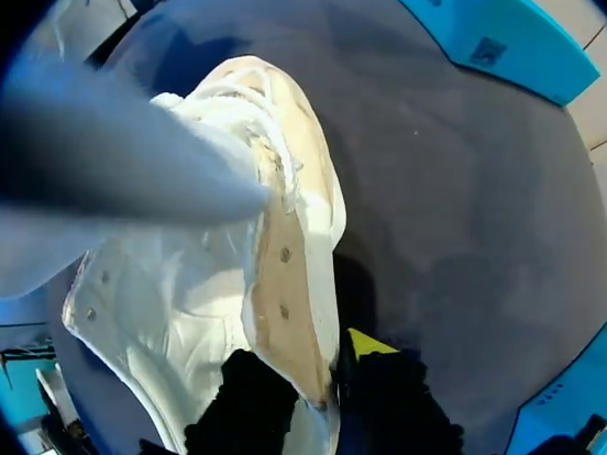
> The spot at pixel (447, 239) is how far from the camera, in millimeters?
~150 mm.
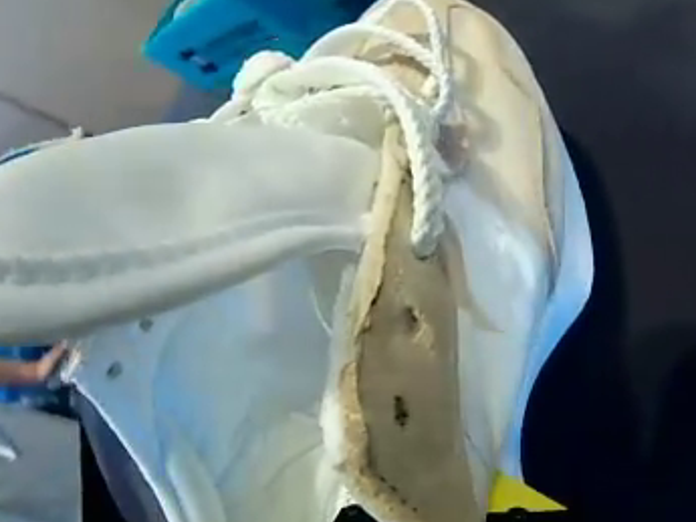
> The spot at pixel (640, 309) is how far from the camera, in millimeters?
~162 mm.
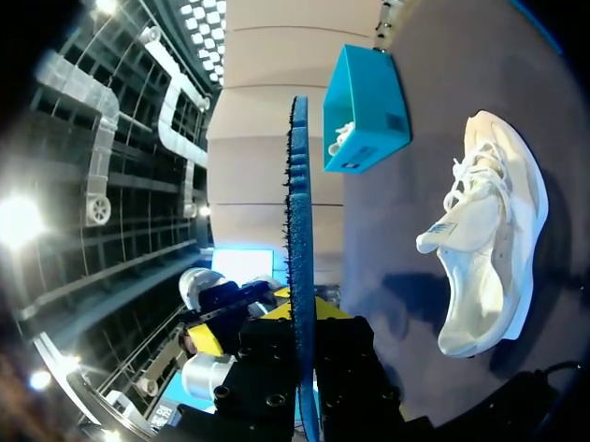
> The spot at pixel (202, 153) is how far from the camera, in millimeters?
~7088 mm.
